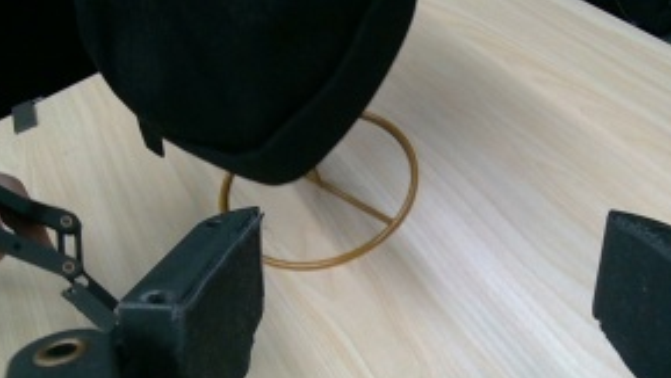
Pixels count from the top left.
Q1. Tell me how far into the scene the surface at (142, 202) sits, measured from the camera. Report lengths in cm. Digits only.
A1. 43.8

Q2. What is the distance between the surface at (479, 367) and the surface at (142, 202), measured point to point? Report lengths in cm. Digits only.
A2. 30.2

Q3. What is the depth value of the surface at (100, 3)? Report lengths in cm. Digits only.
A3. 22.4

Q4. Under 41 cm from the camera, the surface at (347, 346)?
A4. Yep.

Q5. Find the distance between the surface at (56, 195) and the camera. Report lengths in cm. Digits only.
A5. 46.5

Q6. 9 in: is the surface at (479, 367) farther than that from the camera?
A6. Yep.

